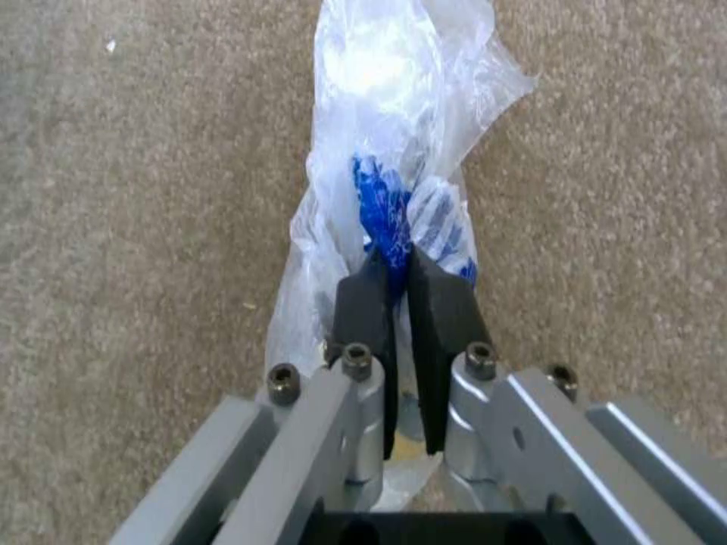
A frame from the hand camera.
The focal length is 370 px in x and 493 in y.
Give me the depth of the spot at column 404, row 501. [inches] Roughly 5 inches.
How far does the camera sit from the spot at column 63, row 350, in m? Roughly 0.17 metres.
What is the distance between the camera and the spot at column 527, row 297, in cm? Roughly 16 centimetres.
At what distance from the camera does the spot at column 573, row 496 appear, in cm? Roughly 6 centimetres.
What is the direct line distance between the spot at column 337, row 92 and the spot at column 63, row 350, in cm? Roughly 15 centimetres.
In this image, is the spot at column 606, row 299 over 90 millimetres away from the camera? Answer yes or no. Yes.
